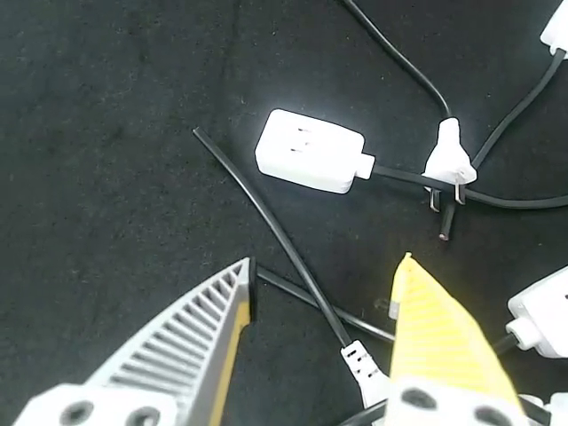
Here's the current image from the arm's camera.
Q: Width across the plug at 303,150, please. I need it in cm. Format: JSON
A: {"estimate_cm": 3.2}
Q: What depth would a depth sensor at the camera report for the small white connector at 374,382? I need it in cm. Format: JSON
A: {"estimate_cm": 16.4}
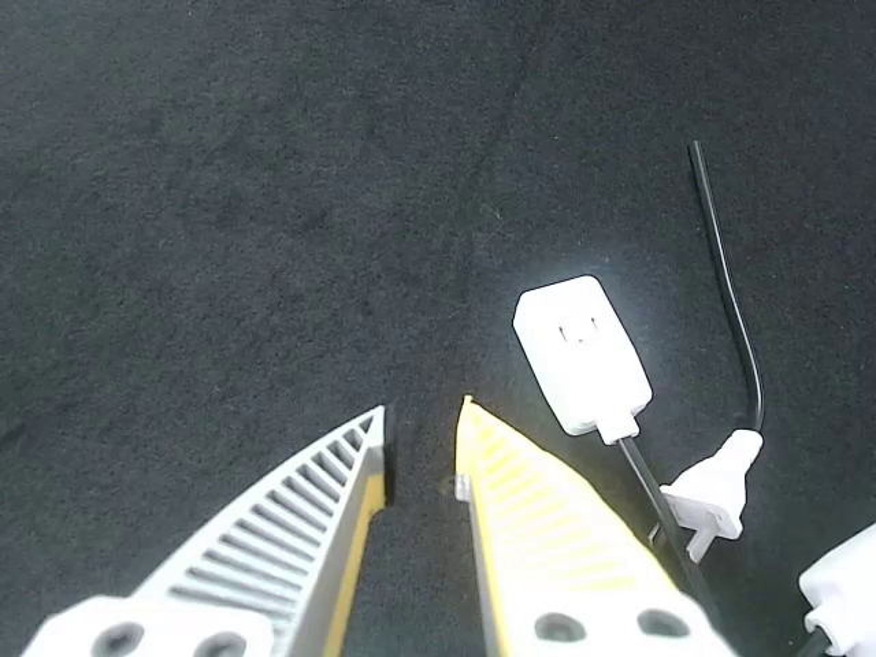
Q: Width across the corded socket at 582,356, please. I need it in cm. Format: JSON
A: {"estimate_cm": 3.3}
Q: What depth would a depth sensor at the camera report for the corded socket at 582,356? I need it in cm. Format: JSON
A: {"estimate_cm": 20.3}
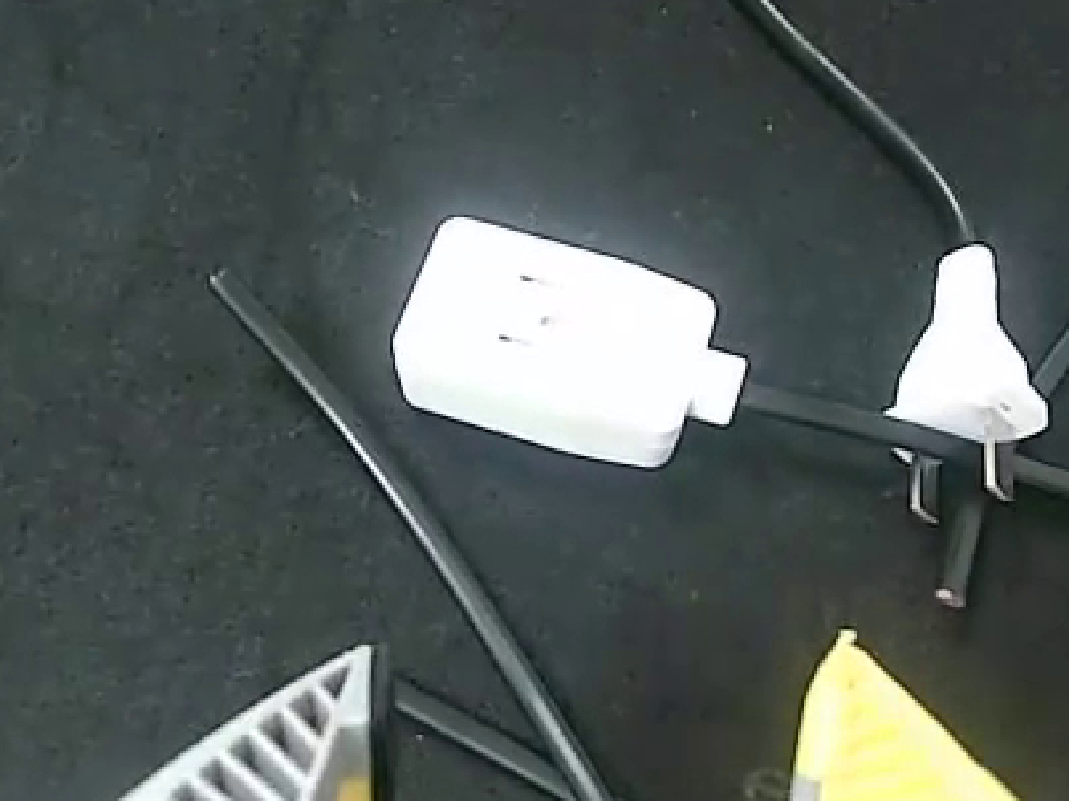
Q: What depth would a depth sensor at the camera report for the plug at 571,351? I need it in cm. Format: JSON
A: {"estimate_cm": 19.6}
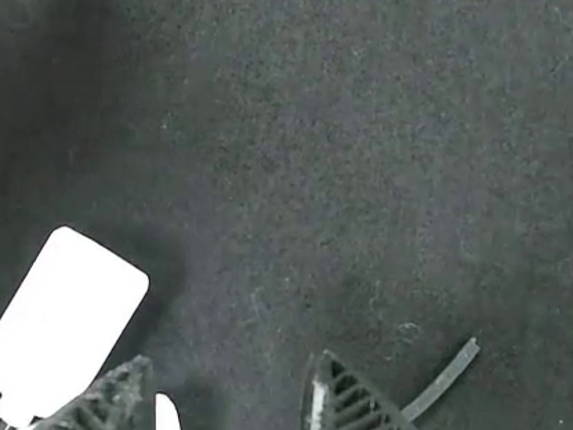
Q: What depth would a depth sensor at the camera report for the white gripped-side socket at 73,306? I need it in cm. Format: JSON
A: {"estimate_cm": 17.6}
